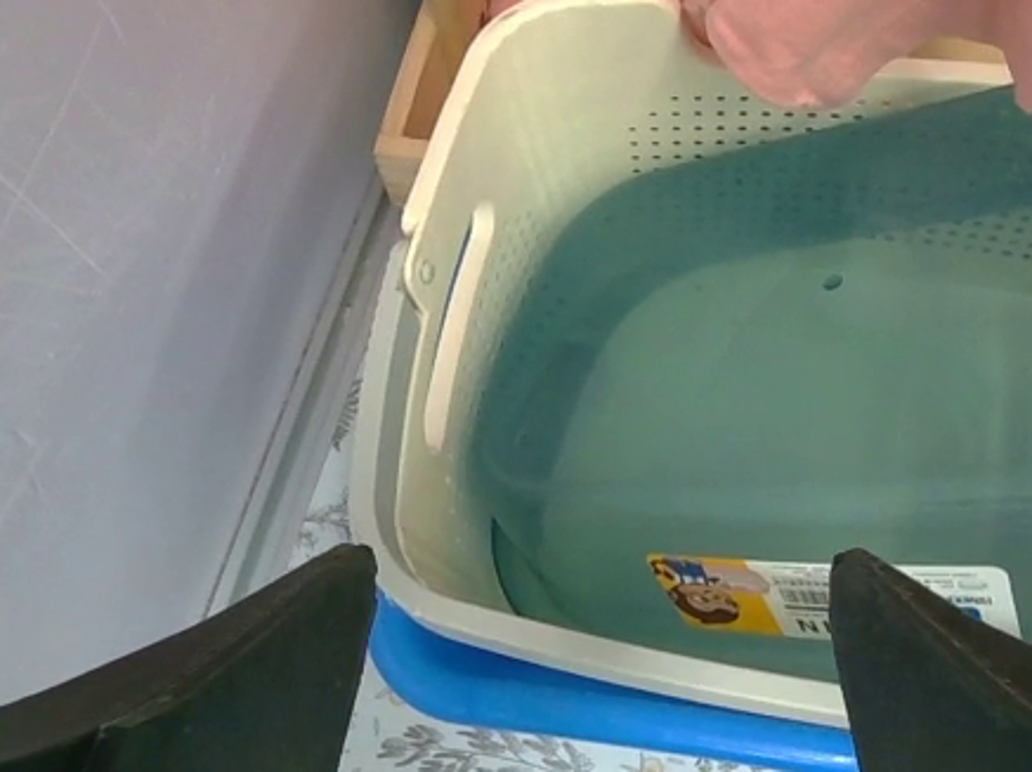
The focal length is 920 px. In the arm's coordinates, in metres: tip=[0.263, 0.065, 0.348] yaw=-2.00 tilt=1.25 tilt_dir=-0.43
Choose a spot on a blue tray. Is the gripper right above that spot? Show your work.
Blue tray: pixel (459, 681)
Where the gripper would land: (602, 672)
Gap right in the image ~ -0.055 m
Gap up in the image ~ 0.008 m
Image right, in the arm's axes = (cos(yaw), sin(yaw)) = (cos(-2.00), sin(-2.00)) = (-0.416, -0.909)
Image up, in the arm's axes = (-sin(yaw), cos(yaw)) = (0.909, -0.416)
Move = gap right * image right + gap up * image up = -0.055 * (-0.416, -0.909) + 0.008 * (0.909, -0.416) = (0.030, 0.047) m
Target = tip + move = (0.263, 0.065) + (0.030, 0.047) = (0.293, 0.112) m
Distance to move = sqrt(0.030**2 + 0.047**2) = 0.056 m
Lined up (within 0.02 m)? 0.056 >= 0.02, so no
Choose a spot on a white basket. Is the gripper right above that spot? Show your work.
White basket: pixel (584, 90)
Where the gripper would land: (602, 672)
Gap right in the image ~ -0.011 m
Gap up in the image ~ 0.273 m
Image right, in the arm's axes = (cos(yaw), sin(yaw)) = (cos(-2.00), sin(-2.00)) = (-0.416, -0.909)
Image up, in the arm's axes = (-sin(yaw), cos(yaw)) = (0.909, -0.416)
Move = gap right * image right + gap up * image up = -0.011 * (-0.416, -0.909) + 0.273 * (0.909, -0.416) = (0.253, -0.104) m
Target = tip + move = (0.263, 0.065) + (0.253, -0.104) = (0.516, -0.039) m
Distance to move = sqrt(0.253**2 + (-0.104)**2) = 0.274 m
Lined up (within 0.02 m)? 0.274 >= 0.02, so no
